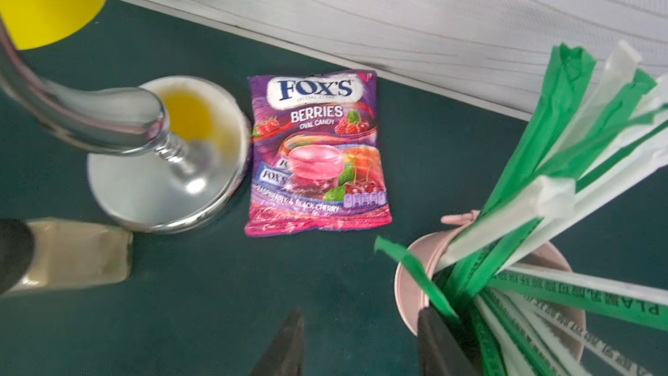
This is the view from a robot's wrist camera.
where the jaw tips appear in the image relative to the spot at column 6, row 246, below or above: below
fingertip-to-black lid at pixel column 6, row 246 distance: 8.8 inches
